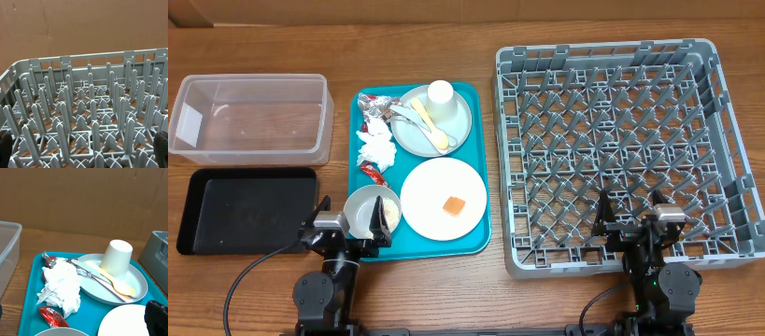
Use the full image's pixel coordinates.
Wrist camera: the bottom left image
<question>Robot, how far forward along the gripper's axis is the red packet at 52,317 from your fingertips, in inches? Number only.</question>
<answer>4.4</answer>
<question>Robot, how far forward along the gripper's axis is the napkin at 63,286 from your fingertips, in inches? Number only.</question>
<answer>6.2</answer>
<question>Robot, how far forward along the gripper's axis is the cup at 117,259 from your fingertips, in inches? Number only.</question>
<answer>9.9</answer>
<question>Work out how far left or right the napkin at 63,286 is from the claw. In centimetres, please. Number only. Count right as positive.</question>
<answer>-1.9</answer>
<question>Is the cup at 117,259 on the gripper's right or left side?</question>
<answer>right</answer>
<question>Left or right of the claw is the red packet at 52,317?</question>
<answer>left</answer>
